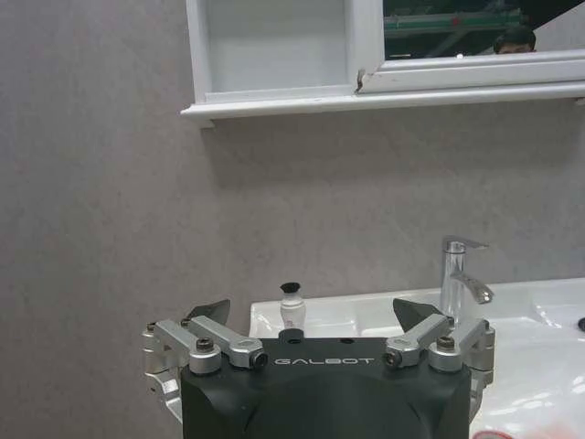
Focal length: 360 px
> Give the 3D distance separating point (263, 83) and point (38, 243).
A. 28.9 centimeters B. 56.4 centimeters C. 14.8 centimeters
B. 56.4 centimeters
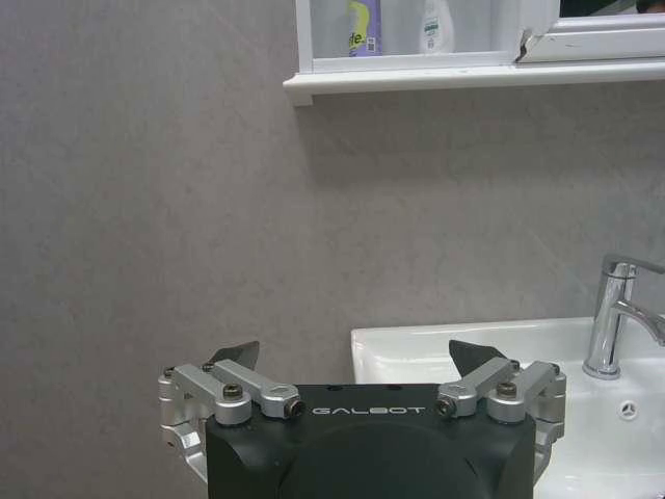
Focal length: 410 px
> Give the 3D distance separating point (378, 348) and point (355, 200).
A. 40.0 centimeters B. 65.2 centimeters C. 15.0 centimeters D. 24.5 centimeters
D. 24.5 centimeters
